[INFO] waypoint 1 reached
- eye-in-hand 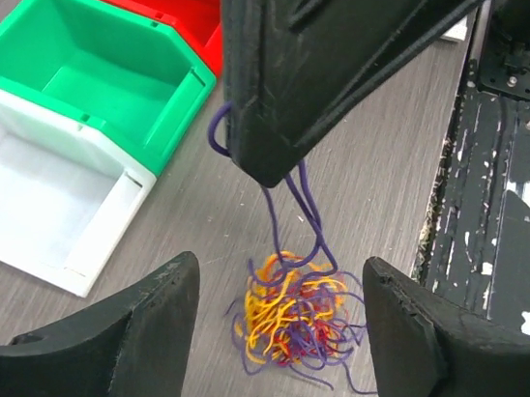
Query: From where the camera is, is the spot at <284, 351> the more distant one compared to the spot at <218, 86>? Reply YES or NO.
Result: NO
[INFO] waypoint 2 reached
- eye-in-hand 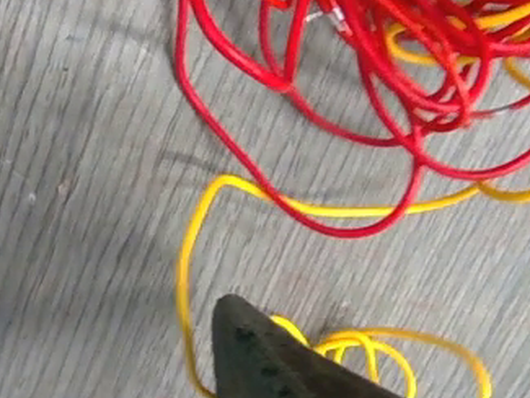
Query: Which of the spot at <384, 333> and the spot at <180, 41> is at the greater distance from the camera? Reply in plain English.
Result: Of the two, the spot at <384, 333> and the spot at <180, 41>, the farther is the spot at <384, 333>.
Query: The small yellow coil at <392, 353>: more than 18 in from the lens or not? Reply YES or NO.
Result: NO
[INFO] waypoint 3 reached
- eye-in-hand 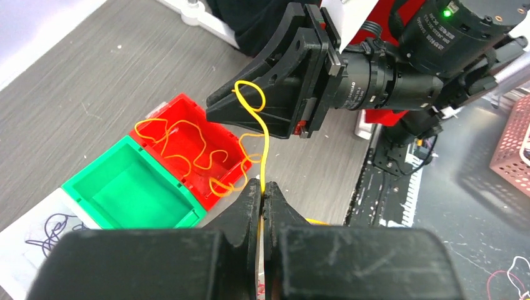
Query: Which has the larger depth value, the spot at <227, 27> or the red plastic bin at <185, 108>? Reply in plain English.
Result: Of the spot at <227, 27> and the red plastic bin at <185, 108>, the camera is farther from the spot at <227, 27>.
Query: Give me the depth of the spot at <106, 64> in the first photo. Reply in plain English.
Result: In camera coordinates, the spot at <106, 64> in the first photo has a depth of 18.4 in.
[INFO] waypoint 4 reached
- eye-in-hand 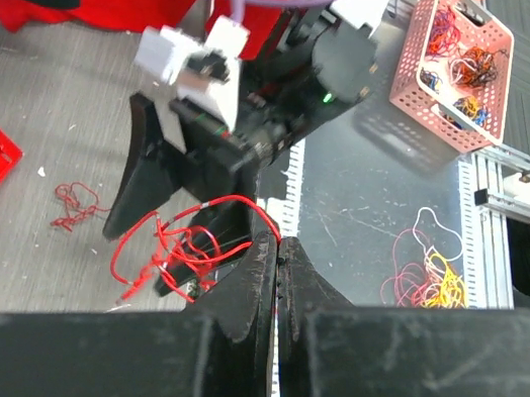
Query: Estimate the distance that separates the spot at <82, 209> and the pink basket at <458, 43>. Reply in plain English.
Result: In the real scene, the spot at <82, 209> and the pink basket at <458, 43> are separated by 30.0 in, point to point.
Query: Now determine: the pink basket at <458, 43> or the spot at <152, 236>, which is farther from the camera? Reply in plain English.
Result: Between the pink basket at <458, 43> and the spot at <152, 236>, the more distant from the lens is the pink basket at <458, 43>.
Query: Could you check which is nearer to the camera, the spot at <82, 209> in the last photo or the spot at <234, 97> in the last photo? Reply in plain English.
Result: Measured from the camera, the closer of the spot at <82, 209> in the last photo and the spot at <234, 97> in the last photo is the spot at <234, 97> in the last photo.
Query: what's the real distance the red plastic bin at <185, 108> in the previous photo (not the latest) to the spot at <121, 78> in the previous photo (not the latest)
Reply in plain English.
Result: Going straight from the red plastic bin at <185, 108> in the previous photo (not the latest) to the spot at <121, 78> in the previous photo (not the latest) covers 7.2 in.
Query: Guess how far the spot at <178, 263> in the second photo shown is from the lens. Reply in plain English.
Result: Along the camera's viewing axis, the spot at <178, 263> in the second photo shown is 6.3 in out.
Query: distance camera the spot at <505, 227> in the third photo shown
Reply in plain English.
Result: The z-distance from the camera to the spot at <505, 227> in the third photo shown is 23.4 in.
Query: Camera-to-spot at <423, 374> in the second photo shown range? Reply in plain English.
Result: The camera is separated from the spot at <423, 374> in the second photo shown by 8.0 in.
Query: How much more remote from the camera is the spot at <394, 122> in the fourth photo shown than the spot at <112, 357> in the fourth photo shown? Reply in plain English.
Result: The distance from the camera to the spot at <394, 122> in the fourth photo shown exceeds that to the spot at <112, 357> in the fourth photo shown by 29.1 in.
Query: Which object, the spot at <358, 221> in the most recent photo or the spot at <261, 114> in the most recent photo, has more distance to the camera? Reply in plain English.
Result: Measured from the camera, the farther of the spot at <358, 221> in the most recent photo and the spot at <261, 114> in the most recent photo is the spot at <358, 221> in the most recent photo.
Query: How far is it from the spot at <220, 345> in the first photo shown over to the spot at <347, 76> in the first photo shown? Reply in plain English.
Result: The segment joining the spot at <220, 345> in the first photo shown and the spot at <347, 76> in the first photo shown has a length of 12.1 in.
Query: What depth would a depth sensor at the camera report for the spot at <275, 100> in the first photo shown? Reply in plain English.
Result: Judging by eye, the spot at <275, 100> in the first photo shown is 3.6 in from the camera.
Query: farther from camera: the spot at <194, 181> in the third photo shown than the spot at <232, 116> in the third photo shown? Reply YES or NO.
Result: YES
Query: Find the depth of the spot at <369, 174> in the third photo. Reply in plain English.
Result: Seen from the camera, the spot at <369, 174> in the third photo lies at a depth of 23.0 in.
